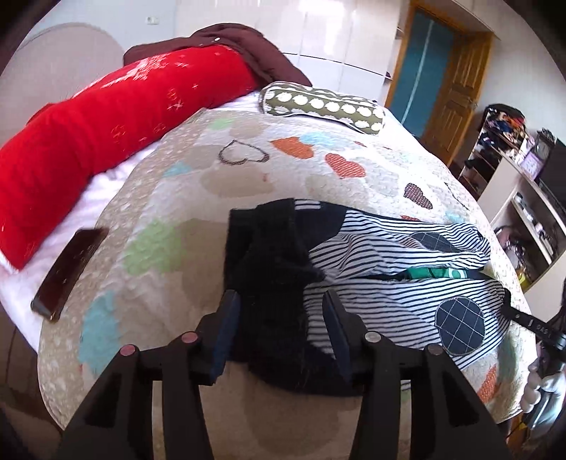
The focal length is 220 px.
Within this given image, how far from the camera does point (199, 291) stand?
21.0 cm

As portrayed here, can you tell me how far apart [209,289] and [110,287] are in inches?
4.78

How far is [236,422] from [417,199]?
0.474m

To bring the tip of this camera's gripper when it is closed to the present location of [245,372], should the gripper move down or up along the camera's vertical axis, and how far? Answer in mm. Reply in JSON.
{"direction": "down", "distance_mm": 84}

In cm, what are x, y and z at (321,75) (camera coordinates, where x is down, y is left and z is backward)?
(-149.4, -37.3, -156.9)

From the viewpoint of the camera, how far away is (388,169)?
438 millimetres

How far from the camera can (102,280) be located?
187 mm

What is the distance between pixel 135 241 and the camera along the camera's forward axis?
0.238m

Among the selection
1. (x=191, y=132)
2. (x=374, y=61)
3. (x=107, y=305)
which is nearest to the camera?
(x=107, y=305)

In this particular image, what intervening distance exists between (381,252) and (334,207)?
0.089 m

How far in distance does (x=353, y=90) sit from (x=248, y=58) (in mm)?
1511

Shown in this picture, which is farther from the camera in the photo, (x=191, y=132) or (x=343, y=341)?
(x=191, y=132)

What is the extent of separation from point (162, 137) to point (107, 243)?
345 mm

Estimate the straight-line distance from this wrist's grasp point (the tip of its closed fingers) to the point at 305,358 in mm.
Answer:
78

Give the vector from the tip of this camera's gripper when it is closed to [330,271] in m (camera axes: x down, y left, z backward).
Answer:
(0.000, -0.052, -0.090)

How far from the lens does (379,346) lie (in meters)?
0.067

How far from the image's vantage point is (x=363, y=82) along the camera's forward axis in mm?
1580

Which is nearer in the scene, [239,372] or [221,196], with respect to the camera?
[239,372]

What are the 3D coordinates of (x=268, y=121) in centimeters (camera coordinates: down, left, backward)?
(-32.3, 3.5, -54.1)

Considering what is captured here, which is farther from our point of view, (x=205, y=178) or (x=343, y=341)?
(x=205, y=178)

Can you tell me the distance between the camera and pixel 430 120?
2.280 m

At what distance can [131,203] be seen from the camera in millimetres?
279

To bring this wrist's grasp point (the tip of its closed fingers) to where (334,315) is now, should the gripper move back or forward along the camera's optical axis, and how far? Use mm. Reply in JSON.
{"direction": "back", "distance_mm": 37}

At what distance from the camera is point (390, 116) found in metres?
0.939

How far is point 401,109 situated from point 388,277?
326.2cm

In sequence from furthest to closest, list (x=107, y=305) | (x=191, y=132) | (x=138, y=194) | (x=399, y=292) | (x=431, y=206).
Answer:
(x=191, y=132)
(x=431, y=206)
(x=138, y=194)
(x=399, y=292)
(x=107, y=305)

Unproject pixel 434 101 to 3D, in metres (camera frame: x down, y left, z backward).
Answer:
(-2.001, -2.254, -2.107)
